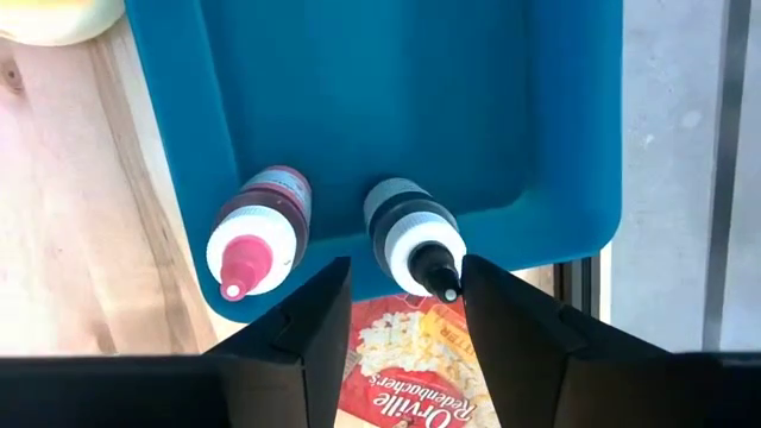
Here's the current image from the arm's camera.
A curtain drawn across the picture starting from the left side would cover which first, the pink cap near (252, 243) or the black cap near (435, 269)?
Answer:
the pink cap
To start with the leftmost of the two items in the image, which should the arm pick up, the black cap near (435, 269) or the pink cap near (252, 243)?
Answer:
the pink cap
